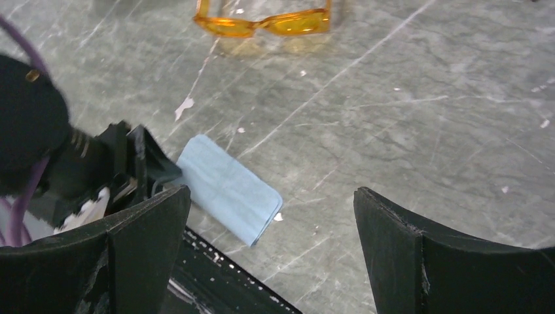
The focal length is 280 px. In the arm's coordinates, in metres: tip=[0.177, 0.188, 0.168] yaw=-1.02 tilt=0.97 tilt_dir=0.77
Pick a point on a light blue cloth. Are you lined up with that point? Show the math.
Light blue cloth: pixel (232, 194)
Spot straight below the gripper: (322, 182)
Offset right in the image ≈ -0.103 m
Offset up in the image ≈ -0.014 m
Image right, in the arm's axes = (cos(yaw), sin(yaw)) = (cos(-1.02), sin(-1.02)) = (0.523, -0.852)
Image up, in the arm's axes = (-sin(yaw), cos(yaw)) = (0.852, 0.523)
Move = offset right × image right + offset up × image up = -0.103 × (0.523, -0.852) + (-0.014) × (0.852, 0.523) = (-0.066, 0.080) m
Goal = tip + move = (0.177, 0.188) + (-0.066, 0.080) = (0.111, 0.268) m
Length of the move = √((-0.066)² + 0.080²) = 0.104 m
Lined up (within 0.02 m)? 0.104 ≥ 0.02, so no
